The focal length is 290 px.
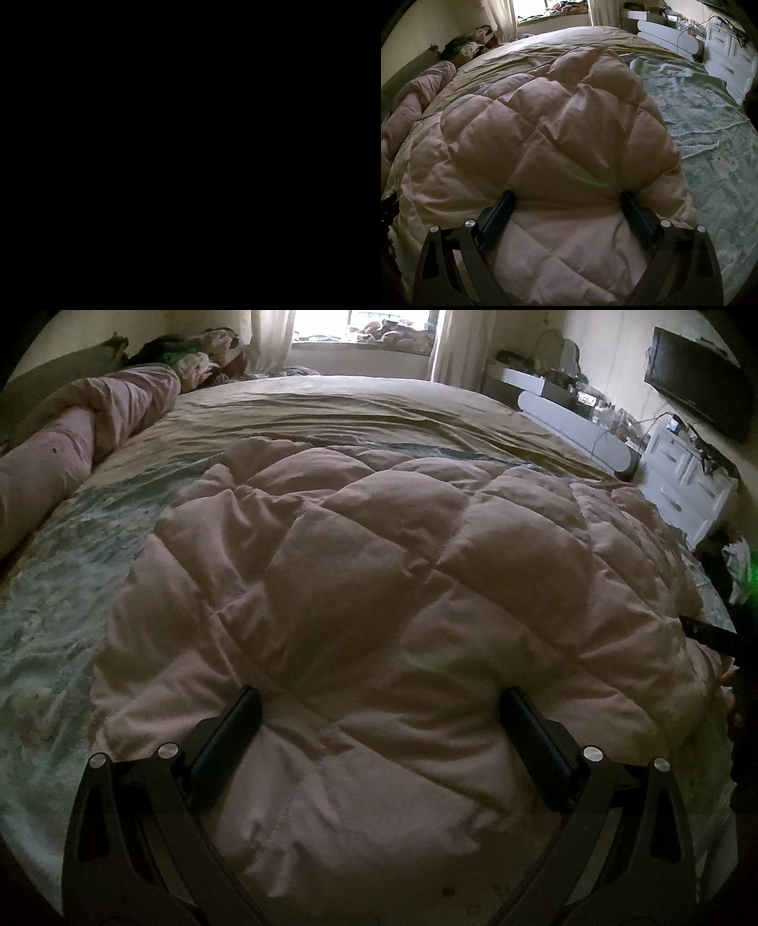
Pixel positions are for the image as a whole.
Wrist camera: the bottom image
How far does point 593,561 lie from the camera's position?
121 millimetres

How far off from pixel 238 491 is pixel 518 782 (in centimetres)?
19.4

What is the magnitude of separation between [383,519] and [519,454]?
0.544 metres

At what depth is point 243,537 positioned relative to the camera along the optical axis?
0.409 feet

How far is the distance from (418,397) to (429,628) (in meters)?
1.001

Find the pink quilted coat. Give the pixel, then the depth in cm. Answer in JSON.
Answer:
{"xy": [379, 594], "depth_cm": 10.3}

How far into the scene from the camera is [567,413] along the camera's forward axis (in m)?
1.231

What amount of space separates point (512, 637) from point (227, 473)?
0.635 ft

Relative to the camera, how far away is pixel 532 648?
0.098 meters

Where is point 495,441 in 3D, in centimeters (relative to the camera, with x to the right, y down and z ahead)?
(24.7, -36.4, 51.0)

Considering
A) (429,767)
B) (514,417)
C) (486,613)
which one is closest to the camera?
(429,767)

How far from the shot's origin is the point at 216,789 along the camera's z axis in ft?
0.201

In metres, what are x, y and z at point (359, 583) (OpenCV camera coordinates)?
(-0.007, -0.010, 0.104)

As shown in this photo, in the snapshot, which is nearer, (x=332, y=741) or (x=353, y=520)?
(x=332, y=741)

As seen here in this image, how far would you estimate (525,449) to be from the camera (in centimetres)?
52.1

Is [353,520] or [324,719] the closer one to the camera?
[324,719]

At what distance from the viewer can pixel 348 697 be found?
9.4cm

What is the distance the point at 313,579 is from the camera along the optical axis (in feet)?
0.347
